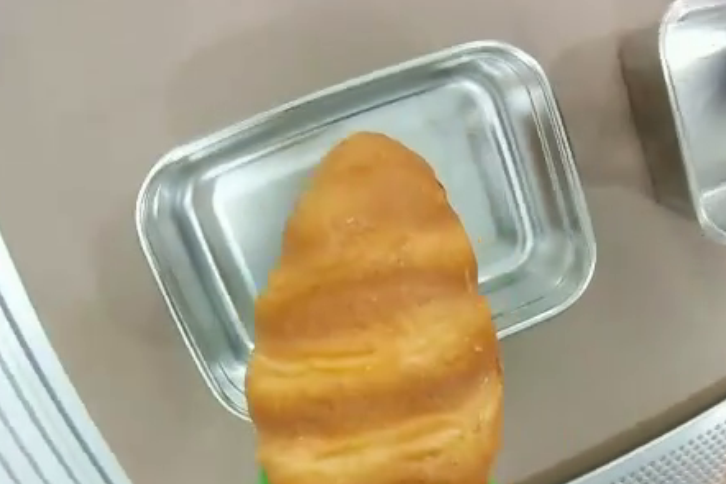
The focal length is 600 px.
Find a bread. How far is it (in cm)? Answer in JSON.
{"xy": [375, 381], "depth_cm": 10.7}
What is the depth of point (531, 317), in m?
0.265
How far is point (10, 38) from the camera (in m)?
0.247
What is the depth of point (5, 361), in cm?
89.7
